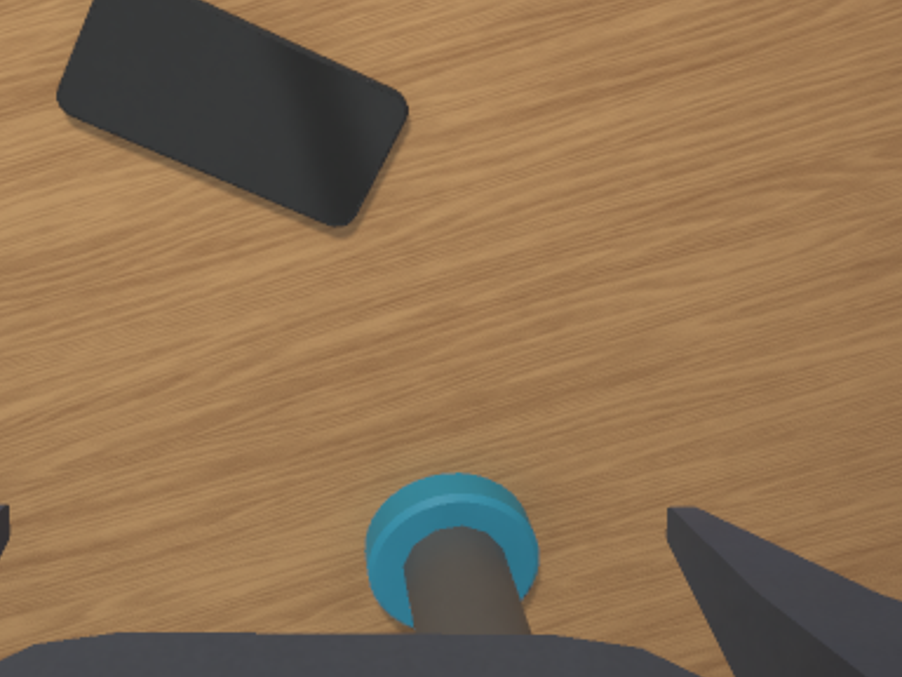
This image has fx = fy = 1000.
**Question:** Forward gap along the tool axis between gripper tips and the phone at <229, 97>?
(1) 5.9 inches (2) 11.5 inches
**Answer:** (2)

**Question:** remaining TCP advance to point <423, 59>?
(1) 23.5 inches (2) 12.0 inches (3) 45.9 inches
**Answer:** (2)

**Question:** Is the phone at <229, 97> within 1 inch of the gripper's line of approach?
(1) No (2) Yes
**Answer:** (1)

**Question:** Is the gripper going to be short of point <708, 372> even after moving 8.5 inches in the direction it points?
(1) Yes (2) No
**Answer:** (1)

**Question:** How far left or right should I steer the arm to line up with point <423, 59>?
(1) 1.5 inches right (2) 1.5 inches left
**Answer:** (1)

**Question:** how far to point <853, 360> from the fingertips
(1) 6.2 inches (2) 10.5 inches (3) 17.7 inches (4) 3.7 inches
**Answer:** (3)

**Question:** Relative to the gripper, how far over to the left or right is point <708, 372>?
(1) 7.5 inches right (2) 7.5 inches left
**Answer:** (1)

